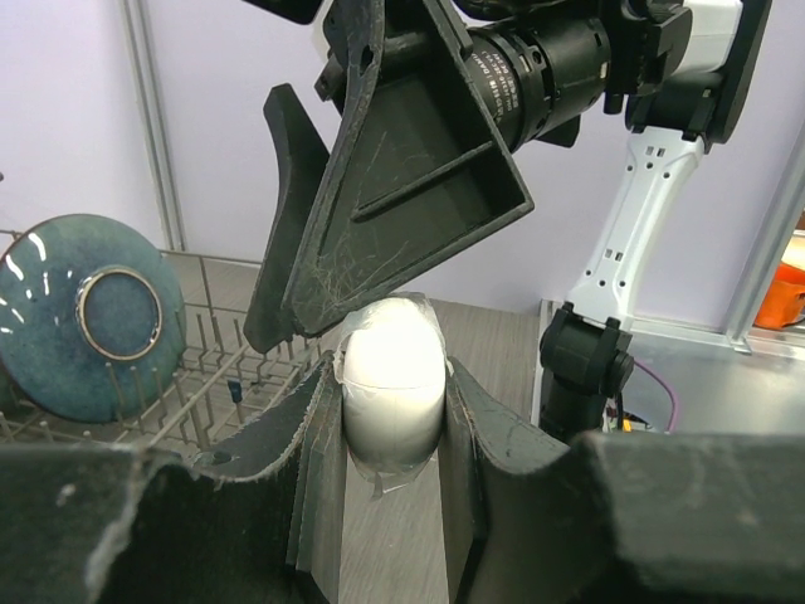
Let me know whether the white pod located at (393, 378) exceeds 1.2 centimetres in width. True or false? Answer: True.
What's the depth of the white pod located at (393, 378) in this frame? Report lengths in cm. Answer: 10.7 centimetres.
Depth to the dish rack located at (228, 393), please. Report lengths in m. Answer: 0.593 metres.
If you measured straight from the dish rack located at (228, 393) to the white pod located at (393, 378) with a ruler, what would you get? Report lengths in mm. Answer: 536 millimetres.
